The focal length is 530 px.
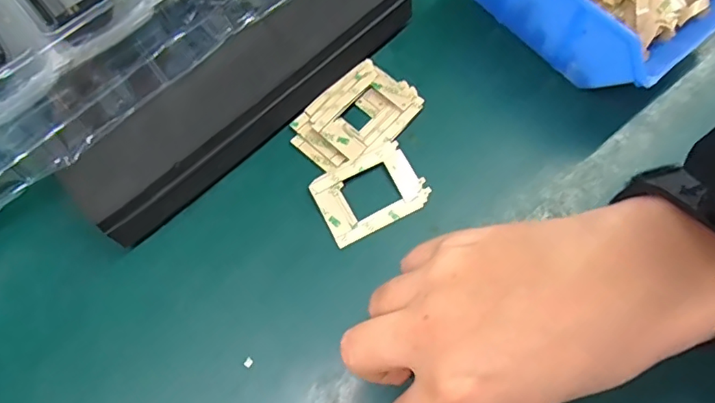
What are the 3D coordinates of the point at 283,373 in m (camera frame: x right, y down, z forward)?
(-0.037, 0.086, 0.264)

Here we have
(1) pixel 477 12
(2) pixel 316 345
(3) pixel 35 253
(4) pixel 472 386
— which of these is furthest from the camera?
(1) pixel 477 12

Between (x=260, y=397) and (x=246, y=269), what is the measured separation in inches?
2.59

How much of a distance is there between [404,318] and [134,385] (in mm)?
148

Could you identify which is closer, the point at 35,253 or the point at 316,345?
the point at 316,345

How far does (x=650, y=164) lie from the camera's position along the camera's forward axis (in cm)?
29.7

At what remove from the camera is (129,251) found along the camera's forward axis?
11.35 inches

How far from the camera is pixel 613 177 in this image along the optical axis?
0.29 m

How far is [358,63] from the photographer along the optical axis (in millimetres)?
322

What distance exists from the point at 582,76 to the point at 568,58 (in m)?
0.01

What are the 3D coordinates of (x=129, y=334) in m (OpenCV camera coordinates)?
(-0.117, 0.068, 0.270)

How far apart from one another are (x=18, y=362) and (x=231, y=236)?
0.404 feet

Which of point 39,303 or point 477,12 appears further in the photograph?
point 477,12

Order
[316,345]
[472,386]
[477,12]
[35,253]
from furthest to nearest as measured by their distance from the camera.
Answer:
[477,12], [35,253], [316,345], [472,386]

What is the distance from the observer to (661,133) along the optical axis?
30.5 cm

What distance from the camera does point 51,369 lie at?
265 millimetres

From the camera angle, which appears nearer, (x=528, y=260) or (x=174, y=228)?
(x=528, y=260)

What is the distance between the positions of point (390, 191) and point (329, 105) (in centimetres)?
6.4

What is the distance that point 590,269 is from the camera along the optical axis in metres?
0.18

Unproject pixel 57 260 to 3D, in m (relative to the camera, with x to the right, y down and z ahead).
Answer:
(-0.166, 0.033, 0.291)

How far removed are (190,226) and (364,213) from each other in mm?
97

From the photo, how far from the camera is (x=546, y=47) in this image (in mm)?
314

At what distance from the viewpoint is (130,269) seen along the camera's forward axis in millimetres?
284
